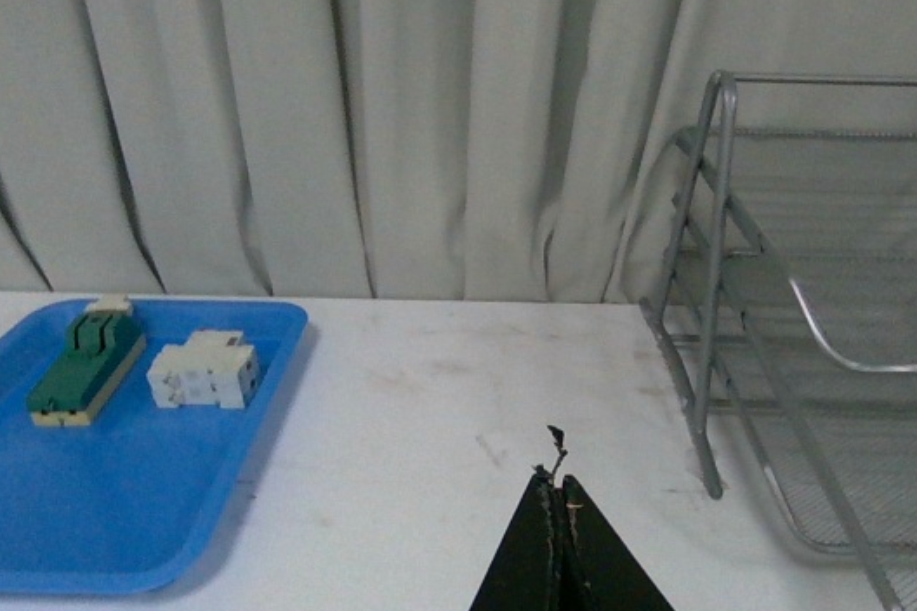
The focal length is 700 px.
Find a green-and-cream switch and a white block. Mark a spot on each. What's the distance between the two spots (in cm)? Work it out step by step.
Green-and-cream switch: pixel (85, 367), depth: about 59.9 cm
White block: pixel (204, 372), depth: about 58.2 cm
Offset across the image: about 11.1 cm
Depth offset = 59.9 - 58.2 = 1.7 cm
Distance = sqrt(offset across the image^2 + depth offset^2) = sqrt(11.1^2 + 1.7^2) = 11.2 cm
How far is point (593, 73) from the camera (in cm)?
56.9
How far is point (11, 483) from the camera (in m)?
0.506
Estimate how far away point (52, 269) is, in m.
0.694
